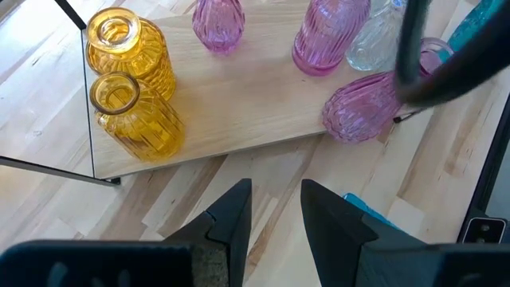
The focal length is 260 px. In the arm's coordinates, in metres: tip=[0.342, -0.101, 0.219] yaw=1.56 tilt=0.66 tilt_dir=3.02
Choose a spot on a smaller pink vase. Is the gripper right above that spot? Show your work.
Smaller pink vase: at (362, 106)
Where the gripper would land: (249, 215)
Gap right in the picture ≈ 0.104 m
Gap up in the picture ≈ 0.100 m
Picture right, in the arm's axes = (cos(yaw), sin(yaw)) = (cos(1.56), sin(1.56)) = (0.011, 1.000)
Picture up, in the arm's axes = (-sin(yaw), cos(yaw)) = (-1.000, 0.011)
Move = gap right · picture right + gap up · picture up = 0.104 · (0.011, 1.000) + 0.100 · (-1.000, 0.011) = (-0.099, 0.105) m
Target = tip + move = (0.342, -0.101) + (-0.099, 0.105) = (0.243, 0.004) m
Length of the move = √((-0.099)² + 0.105²) = 0.144 m
Lined up (within 0.02 m)? 0.144 ≥ 0.02, so no
